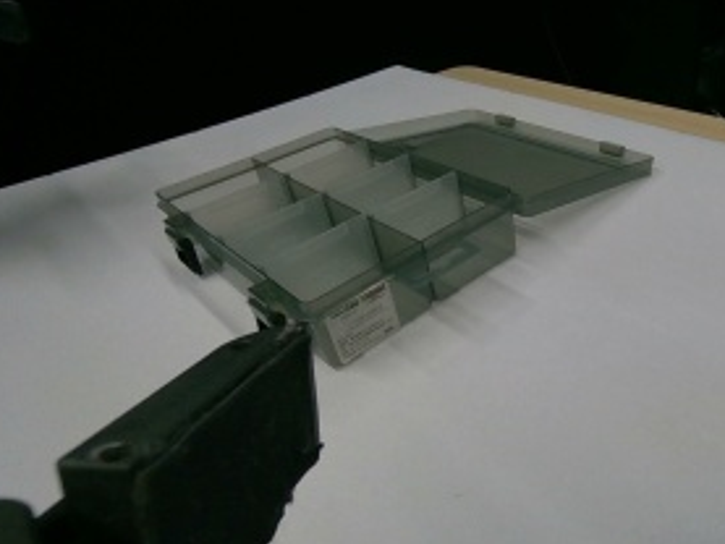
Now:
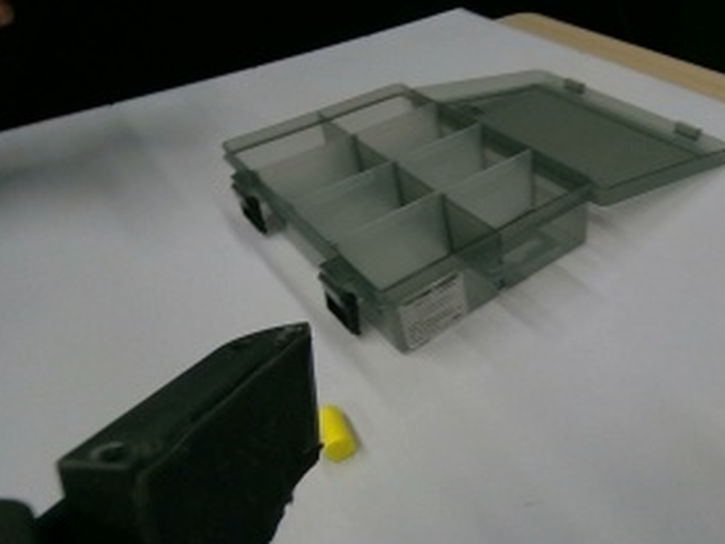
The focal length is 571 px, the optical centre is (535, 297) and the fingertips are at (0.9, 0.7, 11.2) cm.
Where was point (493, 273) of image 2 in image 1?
[417, 280]
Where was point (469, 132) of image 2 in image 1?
[398, 162]
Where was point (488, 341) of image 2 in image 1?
[421, 351]
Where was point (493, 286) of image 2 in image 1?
[423, 298]
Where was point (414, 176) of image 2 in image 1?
[344, 203]
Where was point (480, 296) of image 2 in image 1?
[411, 309]
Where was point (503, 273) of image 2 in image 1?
[428, 279]
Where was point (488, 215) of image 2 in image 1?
[413, 230]
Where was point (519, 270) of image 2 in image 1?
[447, 279]
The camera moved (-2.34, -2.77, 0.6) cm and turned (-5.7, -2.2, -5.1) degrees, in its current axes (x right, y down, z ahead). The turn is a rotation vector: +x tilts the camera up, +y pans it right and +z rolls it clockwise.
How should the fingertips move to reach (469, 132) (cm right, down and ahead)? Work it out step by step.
Match in image 1: (398, 162)
Lens distortion: small
With the camera's turn undone = (398, 162) rotated by (5.7, 2.2, 5.1) degrees = (433, 91)
Shift in y = 91 − 132 = -41 px
Pixels from centre = 91 − 297 = -206 px
Depth = (focal length × move down − pixels from centre × move ahead) ÷ shift = (571 × (-2.77) − (-206) × 0.6) ÷ (-41) = (-1581.67 − (-123.6)) ÷ (-41) = -1458.07 ÷ (-41) = 35.6 cm
Right of the camera = (x − centre x) × depth ÷ focal length = (469 − 535) × 35.6 ÷ 571 = -4.1 cm
Down from the camera = (y − centre y) × depth ÷ focal length = (132 − 297) × 35.6 ÷ 571 = -10.3 cm
Offset = (right, down, depth) − fingertips = (-4.1, -10.3, 35.6) − (0.9, 0.7, 11.2) = (-5.0, -11.0, 24.4) cm
Between the fingers? no
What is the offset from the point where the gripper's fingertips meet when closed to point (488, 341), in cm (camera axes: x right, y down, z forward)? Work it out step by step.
Match in image 1: (421, 351)
Lens distortion: small
With the camera's turn undone = (421, 351) rotated by (5.7, 2.2, 5.1) degrees = (442, 285)
Shift in y = 285 − 341 = -56 px
Pixels from centre = 285 − 297 = -12 px
Depth = (focal length × move down − pixels from centre × move ahead) ÷ shift = (571 × (-2.77) − (-12) × 0.6) ÷ (-56) = (-1581.67 − (-7.2)) ÷ (-56) = -1574.47 ÷ (-56) = 28.1 cm
Right of the camera = (x − centre x) × depth ÷ focal length = (488 − 535) × 28.1 ÷ 571 = -2.3 cm
Down from the camera = (y − centre y) × depth ÷ focal length = (341 − 297) × 28.1 ÷ 571 = 2.2 cm
Offset = (right, down, depth) − fingertips = (-2.3, 2.2, 28.1) − (0.9, 0.7, 11.2) = (-3.2, 1.5, 16.9) cm
Between the fingers? no
